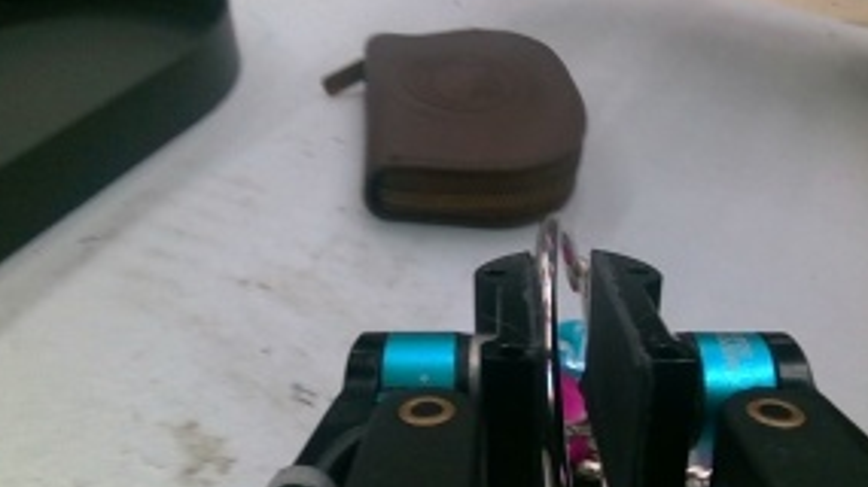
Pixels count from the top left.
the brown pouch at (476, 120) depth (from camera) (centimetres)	25
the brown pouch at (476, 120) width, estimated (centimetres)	8
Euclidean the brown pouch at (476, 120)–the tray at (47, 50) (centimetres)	22
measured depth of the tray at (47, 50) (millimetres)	307
